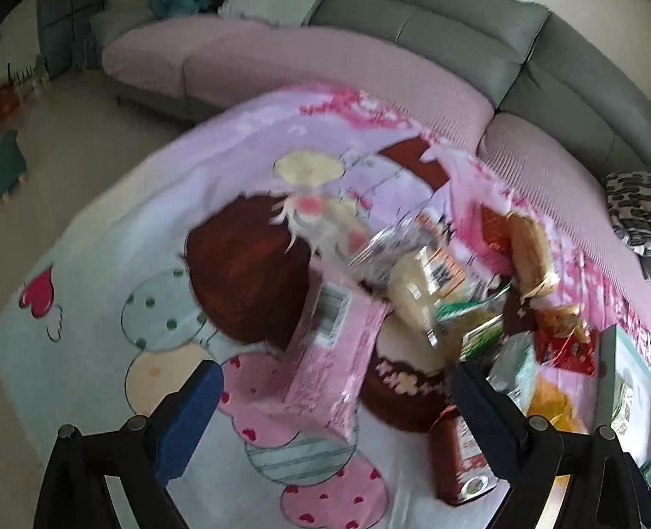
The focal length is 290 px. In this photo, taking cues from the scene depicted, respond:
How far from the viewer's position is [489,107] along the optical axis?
0.702 meters

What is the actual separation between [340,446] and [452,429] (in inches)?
2.89

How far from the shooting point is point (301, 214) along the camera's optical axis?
0.767 feet

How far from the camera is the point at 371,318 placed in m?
0.171

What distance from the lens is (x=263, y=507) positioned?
12.1 centimetres

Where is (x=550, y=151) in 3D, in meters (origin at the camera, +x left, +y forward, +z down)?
(-0.585, 0.531, -0.313)

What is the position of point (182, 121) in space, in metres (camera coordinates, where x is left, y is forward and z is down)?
(0.537, 0.872, -0.543)

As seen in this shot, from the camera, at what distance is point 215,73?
1.850ft

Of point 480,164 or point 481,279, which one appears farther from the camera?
point 480,164

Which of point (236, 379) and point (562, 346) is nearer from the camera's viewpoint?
point (236, 379)

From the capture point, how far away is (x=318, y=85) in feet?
1.296

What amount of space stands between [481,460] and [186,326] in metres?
0.217

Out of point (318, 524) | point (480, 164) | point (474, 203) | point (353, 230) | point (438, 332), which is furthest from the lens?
point (480, 164)

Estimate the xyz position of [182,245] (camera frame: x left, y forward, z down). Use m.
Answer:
(0.107, 0.195, -0.016)

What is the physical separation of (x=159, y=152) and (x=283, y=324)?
8.78 inches

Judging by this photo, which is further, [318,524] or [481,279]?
[481,279]

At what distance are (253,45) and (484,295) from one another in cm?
74.6

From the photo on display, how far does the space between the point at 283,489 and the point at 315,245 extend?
0.177 meters

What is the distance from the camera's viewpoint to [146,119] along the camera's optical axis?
35.99 inches

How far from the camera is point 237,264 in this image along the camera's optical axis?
19.8 cm

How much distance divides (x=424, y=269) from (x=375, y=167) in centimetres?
14.8

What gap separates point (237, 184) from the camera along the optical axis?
0.238 metres

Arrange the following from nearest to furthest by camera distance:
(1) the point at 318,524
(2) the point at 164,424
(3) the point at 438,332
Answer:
1. (2) the point at 164,424
2. (1) the point at 318,524
3. (3) the point at 438,332
